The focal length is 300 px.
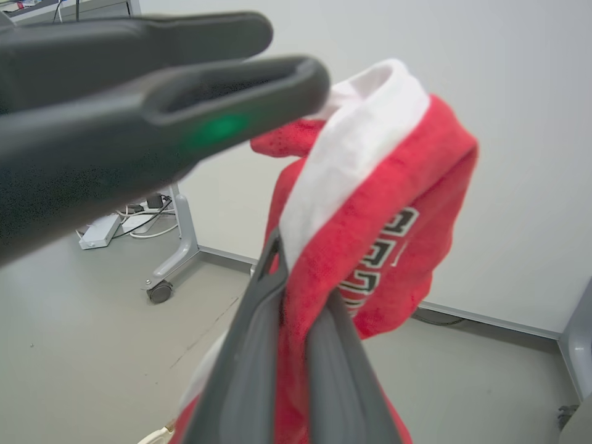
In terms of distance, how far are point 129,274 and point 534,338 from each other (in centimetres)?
112.5

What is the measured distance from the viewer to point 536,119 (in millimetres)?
454

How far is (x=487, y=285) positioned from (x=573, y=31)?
451 millimetres

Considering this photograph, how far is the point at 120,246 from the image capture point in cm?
110.1

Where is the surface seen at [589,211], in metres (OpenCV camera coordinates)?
(0.485, -0.017, 0.478)

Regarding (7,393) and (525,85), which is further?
(7,393)

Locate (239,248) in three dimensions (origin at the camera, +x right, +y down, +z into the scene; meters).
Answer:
(-0.162, 0.077, 0.866)

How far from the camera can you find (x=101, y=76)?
70 millimetres

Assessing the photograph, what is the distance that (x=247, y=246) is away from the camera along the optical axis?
2.784ft

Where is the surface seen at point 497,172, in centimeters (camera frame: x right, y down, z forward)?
(34.5, -8.4, 50.9)

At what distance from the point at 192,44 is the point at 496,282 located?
0.701m

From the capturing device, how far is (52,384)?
2.067 feet

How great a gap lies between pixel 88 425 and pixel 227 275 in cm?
46.8

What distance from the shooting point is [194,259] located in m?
1.004

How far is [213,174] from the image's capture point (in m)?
0.777

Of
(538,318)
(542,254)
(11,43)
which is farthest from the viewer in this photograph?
(538,318)

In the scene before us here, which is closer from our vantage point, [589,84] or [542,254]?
[589,84]

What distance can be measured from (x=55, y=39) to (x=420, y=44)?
53.8 cm

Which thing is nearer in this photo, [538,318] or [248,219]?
[538,318]

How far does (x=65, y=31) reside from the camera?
64 millimetres

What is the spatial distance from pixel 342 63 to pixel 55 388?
87.9 cm

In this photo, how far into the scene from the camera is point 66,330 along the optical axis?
0.761 metres

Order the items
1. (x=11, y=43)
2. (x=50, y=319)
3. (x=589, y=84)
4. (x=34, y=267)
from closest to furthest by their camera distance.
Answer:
(x=11, y=43), (x=589, y=84), (x=50, y=319), (x=34, y=267)
